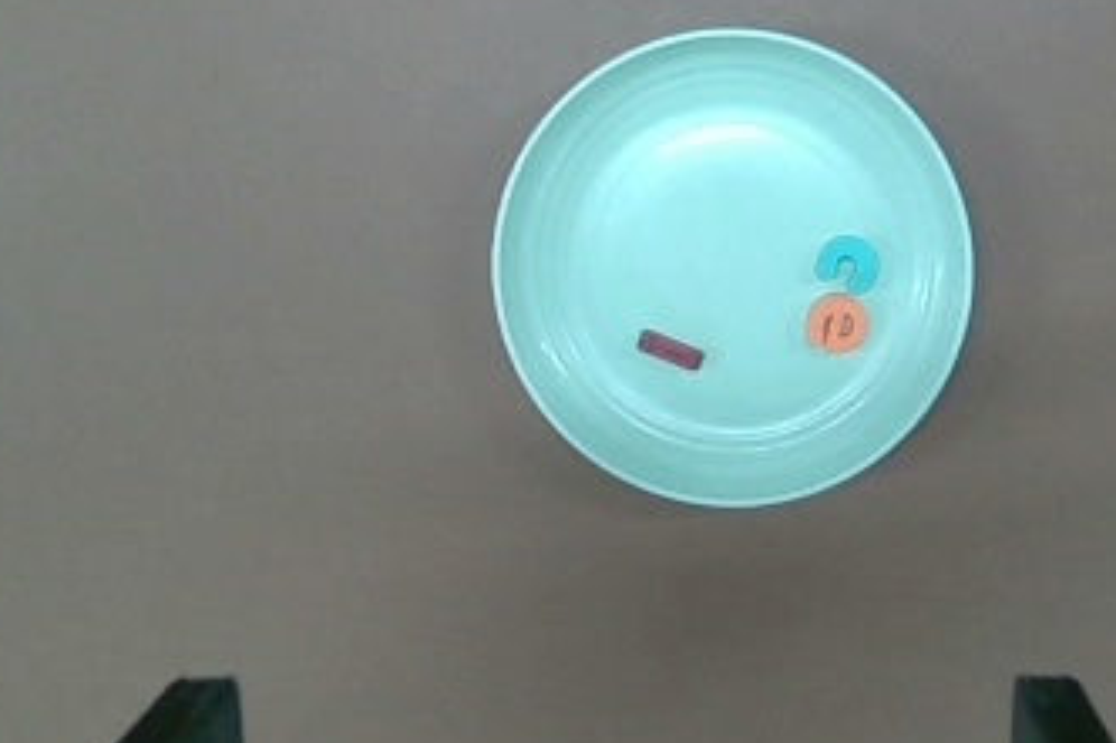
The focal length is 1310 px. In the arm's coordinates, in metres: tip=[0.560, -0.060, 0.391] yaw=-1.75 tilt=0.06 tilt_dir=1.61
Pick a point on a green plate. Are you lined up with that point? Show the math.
Green plate: at (677, 200)
Where the gripper would land: (741, 266)
Error right in the image ≈ -0.027 m
Error up in the image ≈ 0.029 m
Image right, in the arm's axes = (cos(yaw), sin(yaw)) = (cos(-1.75), sin(-1.75)) = (-0.178, -0.984)
Image up, in the arm's axes = (-sin(yaw), cos(yaw)) = (0.984, -0.178)
Move = error right * image right + error up * image up = -0.027 * (-0.178, -0.984) + 0.029 * (0.984, -0.178) = (0.033, 0.021) m
New position = tip + move = (0.560, -0.060) + (0.033, 0.021) = (0.593, -0.039) m
Distance to move = sqrt(0.033^2 + 0.021^2) = 0.039 m
Lined up (within 0.02 m)? 0.039 >= 0.02, so no
